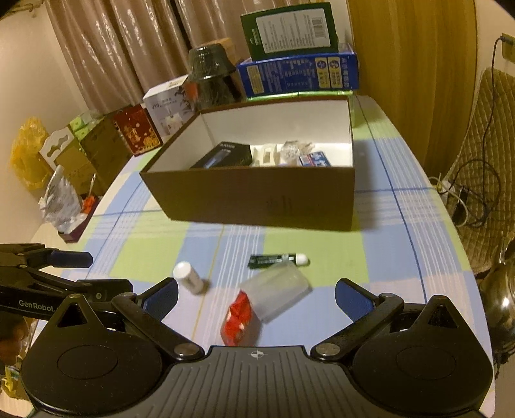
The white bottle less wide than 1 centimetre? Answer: No.
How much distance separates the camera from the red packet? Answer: Around 25.3 centimetres.
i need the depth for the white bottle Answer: Around 30.6 centimetres.
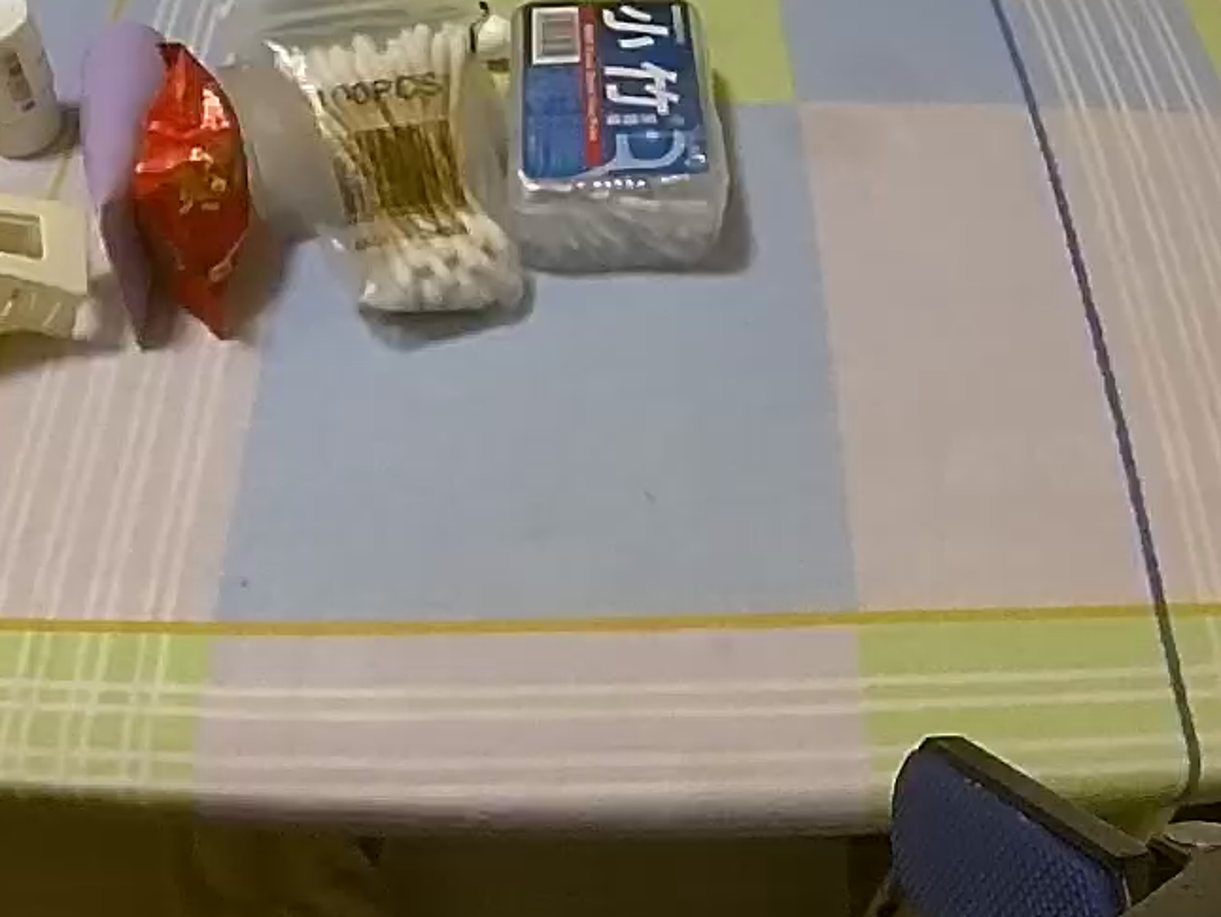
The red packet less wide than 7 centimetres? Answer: Yes.
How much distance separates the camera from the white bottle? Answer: Around 40.2 centimetres.
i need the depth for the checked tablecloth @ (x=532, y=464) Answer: Around 34.2 centimetres.
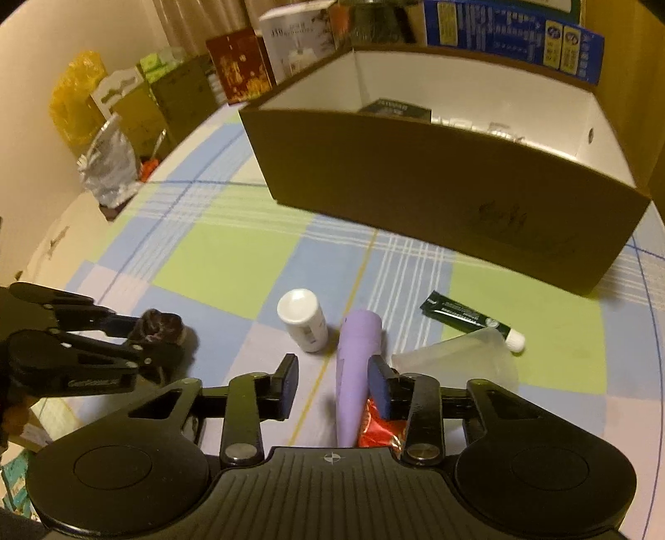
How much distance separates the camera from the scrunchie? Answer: Around 22.0 centimetres.
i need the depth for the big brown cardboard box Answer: Around 21.4 centimetres.
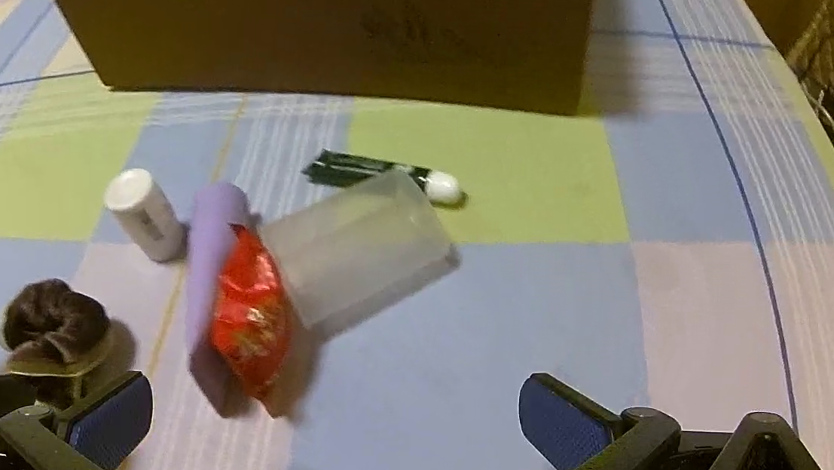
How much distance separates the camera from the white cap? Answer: Around 27.1 centimetres.
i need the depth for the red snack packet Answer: Around 21.4 centimetres.
